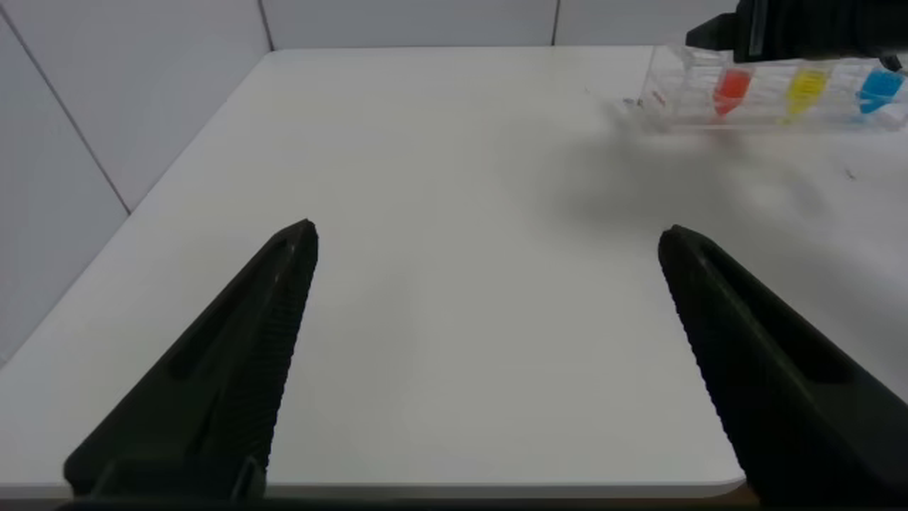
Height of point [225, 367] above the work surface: 164 mm
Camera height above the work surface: 229 mm
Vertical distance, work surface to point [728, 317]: 159 mm
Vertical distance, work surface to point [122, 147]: 45 mm
